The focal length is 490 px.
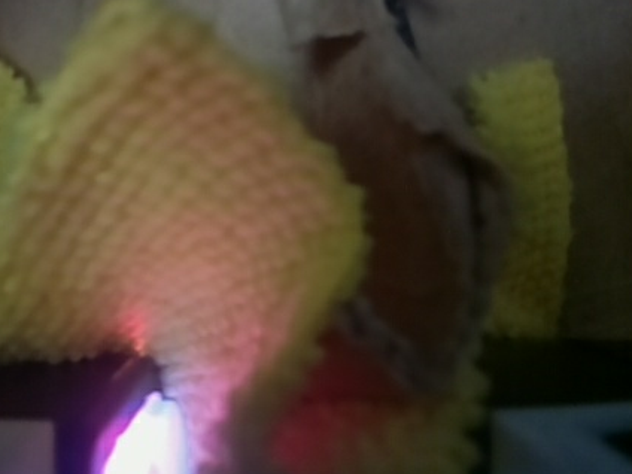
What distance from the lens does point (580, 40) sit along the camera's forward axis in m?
0.053

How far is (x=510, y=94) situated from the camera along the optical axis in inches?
2.19

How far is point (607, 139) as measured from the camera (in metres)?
0.057

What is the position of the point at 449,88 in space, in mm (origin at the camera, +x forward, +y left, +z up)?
(56, -15, 16)

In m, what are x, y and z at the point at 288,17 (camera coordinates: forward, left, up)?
(0.051, 0.003, 0.023)

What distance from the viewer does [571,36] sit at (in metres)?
0.053

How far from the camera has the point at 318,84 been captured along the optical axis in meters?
0.053

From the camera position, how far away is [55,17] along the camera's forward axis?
0.054m

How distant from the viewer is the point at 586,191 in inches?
2.35

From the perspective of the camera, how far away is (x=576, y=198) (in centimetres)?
6.0

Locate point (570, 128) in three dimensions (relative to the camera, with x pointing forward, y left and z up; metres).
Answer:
(0.057, -0.028, 0.012)

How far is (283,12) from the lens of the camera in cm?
5.1
